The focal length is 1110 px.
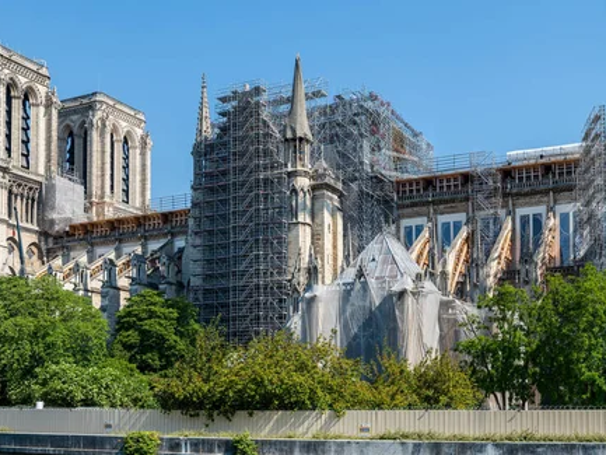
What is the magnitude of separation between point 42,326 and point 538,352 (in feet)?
90.5

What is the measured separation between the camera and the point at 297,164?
6439cm

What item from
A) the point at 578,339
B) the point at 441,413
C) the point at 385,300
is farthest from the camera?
the point at 385,300

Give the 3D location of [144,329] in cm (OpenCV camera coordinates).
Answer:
(-914, 590, 6435)

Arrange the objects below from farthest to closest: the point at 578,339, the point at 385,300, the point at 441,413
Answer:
1. the point at 385,300
2. the point at 578,339
3. the point at 441,413

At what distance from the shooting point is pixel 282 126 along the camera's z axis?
6941 centimetres

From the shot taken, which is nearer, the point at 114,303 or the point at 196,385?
the point at 196,385

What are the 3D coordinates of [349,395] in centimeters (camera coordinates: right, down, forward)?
(164, 596, 3938)

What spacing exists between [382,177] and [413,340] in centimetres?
2090

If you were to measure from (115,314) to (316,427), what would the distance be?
35.4 metres

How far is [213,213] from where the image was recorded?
69167 mm

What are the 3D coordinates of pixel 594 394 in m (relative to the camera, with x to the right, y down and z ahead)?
(11.53, 6.60, 43.81)

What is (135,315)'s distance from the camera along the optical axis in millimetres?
65239

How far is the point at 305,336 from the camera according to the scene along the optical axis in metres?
56.8

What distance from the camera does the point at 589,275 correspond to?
45.0 m

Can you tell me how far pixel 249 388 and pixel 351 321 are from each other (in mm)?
18054

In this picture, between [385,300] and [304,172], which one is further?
[304,172]

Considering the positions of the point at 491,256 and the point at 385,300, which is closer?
the point at 385,300

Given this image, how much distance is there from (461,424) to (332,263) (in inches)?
1285

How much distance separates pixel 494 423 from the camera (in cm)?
3375

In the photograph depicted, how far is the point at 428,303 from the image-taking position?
178 ft

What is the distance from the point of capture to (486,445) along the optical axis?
3220cm

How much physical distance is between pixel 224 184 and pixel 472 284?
1650cm
